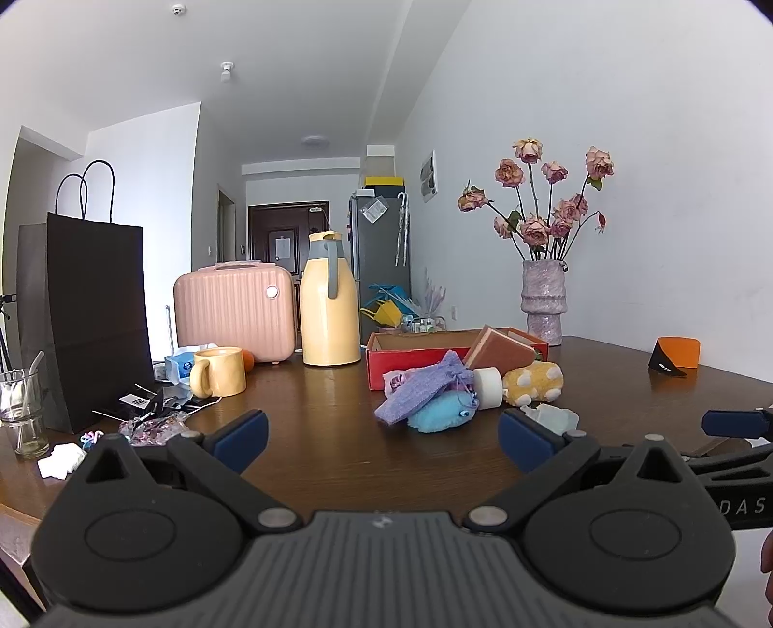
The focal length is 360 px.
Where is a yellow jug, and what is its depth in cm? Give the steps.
Location: (330, 308)
Endpoints: (299, 300), (357, 297)
Apparent size = √((357 - 299)² + (300 - 297)²) = 58 px
True size ≈ 13.6 cm
Depth = focal length · true size / apparent size = 360 · 13.6 / 58 = 84.4 cm
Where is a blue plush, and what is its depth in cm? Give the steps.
Location: (442, 413)
Endpoints: (433, 397), (453, 427)
Apparent size = √((453 - 433)² + (427 - 397)²) = 36 px
True size ≈ 4.5 cm
Depth = focal length · true size / apparent size = 360 · 4.5 / 36 = 45.0 cm
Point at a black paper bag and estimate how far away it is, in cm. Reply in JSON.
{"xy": [92, 319], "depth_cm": 43.3}
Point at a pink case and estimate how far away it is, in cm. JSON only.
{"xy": [234, 314], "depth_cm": 80.9}
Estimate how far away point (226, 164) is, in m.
3.69
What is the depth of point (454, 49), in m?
1.80
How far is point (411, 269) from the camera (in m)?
3.48
